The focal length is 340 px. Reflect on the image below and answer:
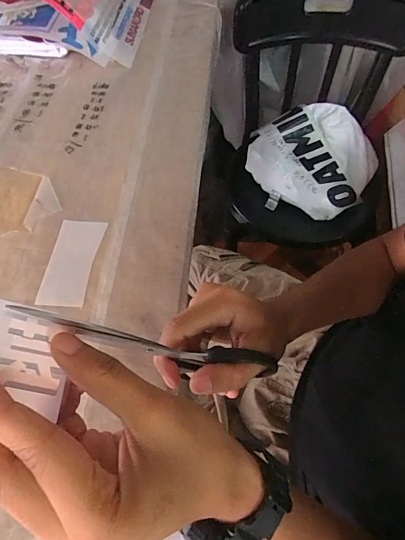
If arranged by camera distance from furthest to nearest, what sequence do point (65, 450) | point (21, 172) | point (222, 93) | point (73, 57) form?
point (222, 93) → point (73, 57) → point (21, 172) → point (65, 450)

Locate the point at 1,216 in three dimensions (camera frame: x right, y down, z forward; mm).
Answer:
(-242, -64, 410)

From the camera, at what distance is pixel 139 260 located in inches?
14.81

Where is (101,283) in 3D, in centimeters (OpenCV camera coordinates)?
(-10.9, 1.5, 36.8)

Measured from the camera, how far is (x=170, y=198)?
415 millimetres

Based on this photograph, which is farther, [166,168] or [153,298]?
[166,168]

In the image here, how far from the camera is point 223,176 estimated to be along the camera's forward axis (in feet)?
3.683

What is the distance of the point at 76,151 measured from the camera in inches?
18.18

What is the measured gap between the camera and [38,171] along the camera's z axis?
0.442m

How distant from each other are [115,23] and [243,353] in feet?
1.892

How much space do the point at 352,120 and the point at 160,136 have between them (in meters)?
0.652

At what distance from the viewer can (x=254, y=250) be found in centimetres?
124.9

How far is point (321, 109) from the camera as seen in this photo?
0.875 m

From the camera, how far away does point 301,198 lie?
0.817 meters

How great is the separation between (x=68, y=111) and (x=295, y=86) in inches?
26.81

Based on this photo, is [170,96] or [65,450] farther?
[170,96]

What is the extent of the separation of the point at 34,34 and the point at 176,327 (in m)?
0.522

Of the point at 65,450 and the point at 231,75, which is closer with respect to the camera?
the point at 65,450

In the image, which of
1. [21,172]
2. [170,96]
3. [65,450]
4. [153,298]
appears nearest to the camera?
[65,450]

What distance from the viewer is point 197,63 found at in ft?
1.763

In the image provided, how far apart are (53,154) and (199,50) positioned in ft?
0.974

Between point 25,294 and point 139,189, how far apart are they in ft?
0.583

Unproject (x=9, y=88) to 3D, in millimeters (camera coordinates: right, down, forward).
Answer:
(-298, -281, 527)
